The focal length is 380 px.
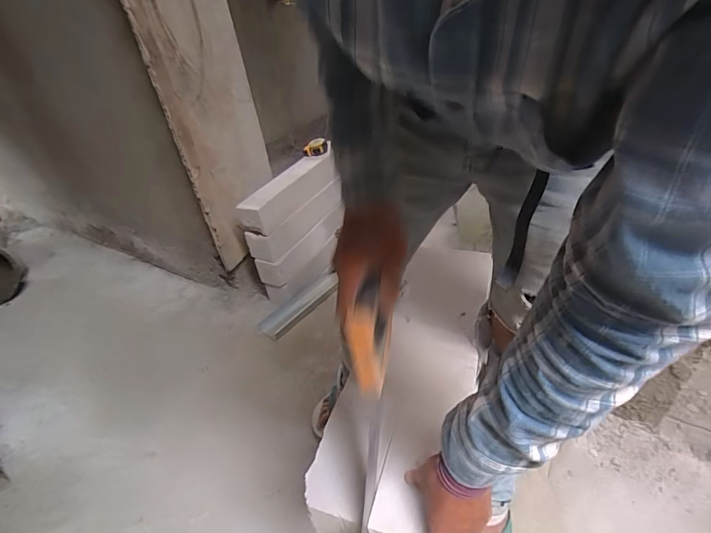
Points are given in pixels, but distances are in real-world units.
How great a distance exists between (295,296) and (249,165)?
1.629ft

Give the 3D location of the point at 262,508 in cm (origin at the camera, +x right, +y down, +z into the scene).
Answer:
(-20.7, 53.8, 84.9)

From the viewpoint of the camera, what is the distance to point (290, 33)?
2.291m

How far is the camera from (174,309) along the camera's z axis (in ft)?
4.852

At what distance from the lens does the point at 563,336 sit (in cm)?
27.0

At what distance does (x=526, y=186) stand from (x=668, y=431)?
0.836 metres

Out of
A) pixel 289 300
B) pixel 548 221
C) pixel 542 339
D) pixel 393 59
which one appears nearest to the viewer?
pixel 393 59

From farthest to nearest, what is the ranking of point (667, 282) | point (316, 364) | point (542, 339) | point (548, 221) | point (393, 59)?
point (316, 364), point (548, 221), point (542, 339), point (393, 59), point (667, 282)

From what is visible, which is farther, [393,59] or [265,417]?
[265,417]

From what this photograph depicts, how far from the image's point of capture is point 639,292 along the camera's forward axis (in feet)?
0.682

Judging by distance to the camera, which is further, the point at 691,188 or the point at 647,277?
the point at 647,277

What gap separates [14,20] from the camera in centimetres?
126.2

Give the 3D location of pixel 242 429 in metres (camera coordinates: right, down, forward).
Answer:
(-0.301, 0.437, 1.021)

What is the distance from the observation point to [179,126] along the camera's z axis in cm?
108.3

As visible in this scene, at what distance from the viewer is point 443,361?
62.9 centimetres

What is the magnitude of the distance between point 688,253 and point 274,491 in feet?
3.048

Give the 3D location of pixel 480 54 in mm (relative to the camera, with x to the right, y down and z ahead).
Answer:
(73, -123, 222)

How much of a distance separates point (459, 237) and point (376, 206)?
3.909 ft

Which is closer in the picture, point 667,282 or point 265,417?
point 667,282

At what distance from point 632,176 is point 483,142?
1.035ft

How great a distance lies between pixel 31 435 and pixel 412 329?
1.179 m

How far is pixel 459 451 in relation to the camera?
37.3 centimetres

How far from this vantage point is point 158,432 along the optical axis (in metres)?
1.033
